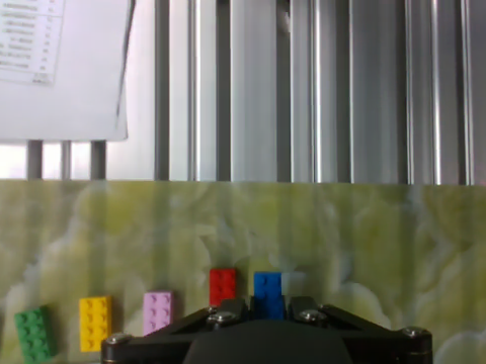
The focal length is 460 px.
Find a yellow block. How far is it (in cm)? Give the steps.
Location: (94, 304)
Endpoints: (80, 324), (110, 324)
Size in the image = 110 - 80 = 30 px
True size ≈ 1.8 cm
Distance = focal length × true size / size in the image = 460 × 1.8 / 30 = 27.6 cm
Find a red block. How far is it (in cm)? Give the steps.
Location: (223, 276)
Endpoints: (210, 287), (235, 287)
Size in the image = 235 - 210 = 25 px
True size ≈ 1.6 cm
Distance = focal length × true size / size in the image = 460 × 1.6 / 25 = 29.4 cm
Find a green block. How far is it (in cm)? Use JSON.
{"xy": [33, 329], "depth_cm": 27.7}
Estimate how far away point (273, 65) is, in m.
0.305
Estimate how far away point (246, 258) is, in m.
0.296
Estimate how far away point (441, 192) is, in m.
0.304
